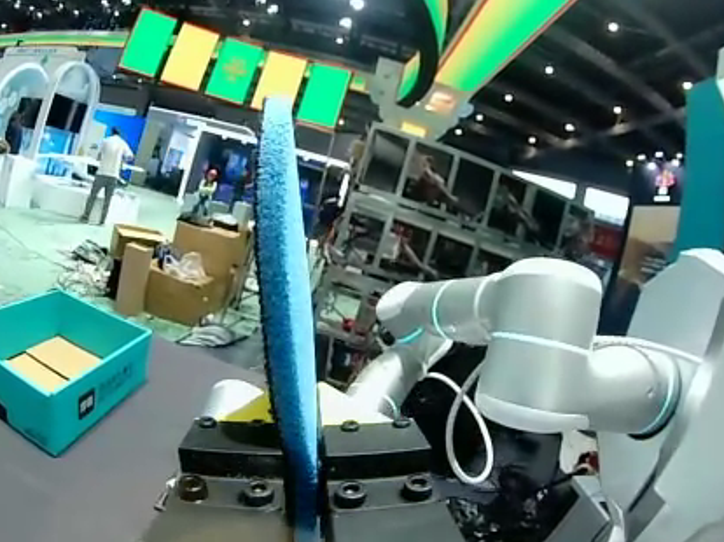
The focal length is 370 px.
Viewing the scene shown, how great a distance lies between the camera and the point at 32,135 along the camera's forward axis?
364.2 centimetres

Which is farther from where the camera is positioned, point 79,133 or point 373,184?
point 79,133

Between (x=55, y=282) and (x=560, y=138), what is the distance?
29.590ft

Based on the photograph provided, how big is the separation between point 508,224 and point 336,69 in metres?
5.695

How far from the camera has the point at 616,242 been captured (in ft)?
18.861

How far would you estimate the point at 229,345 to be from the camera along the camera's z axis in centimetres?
284.7

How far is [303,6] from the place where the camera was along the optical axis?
5.576 m

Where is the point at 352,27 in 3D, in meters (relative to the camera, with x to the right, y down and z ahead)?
(-0.061, -4.571, 5.894)

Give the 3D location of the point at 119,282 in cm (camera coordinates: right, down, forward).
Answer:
(-193.3, 11.9, 252.6)

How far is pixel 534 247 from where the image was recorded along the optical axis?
238.2cm

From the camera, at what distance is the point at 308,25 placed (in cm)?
617.7

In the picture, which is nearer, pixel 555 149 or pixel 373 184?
pixel 373 184

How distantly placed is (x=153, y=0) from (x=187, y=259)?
696.0 centimetres

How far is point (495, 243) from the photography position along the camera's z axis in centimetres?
236.4

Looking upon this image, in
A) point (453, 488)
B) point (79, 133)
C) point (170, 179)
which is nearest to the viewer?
point (453, 488)

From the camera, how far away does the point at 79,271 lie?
2846 millimetres

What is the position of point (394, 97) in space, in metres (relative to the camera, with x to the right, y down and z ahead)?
(0.711, -3.436, 6.794)

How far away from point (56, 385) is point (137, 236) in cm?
306.7

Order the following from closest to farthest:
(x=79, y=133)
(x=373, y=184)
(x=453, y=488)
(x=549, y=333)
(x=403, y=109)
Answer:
(x=549, y=333), (x=453, y=488), (x=373, y=184), (x=79, y=133), (x=403, y=109)

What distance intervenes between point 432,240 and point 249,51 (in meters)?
6.196

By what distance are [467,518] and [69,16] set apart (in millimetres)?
11140

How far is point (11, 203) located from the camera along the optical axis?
3.370 metres

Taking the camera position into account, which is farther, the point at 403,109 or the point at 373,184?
the point at 403,109
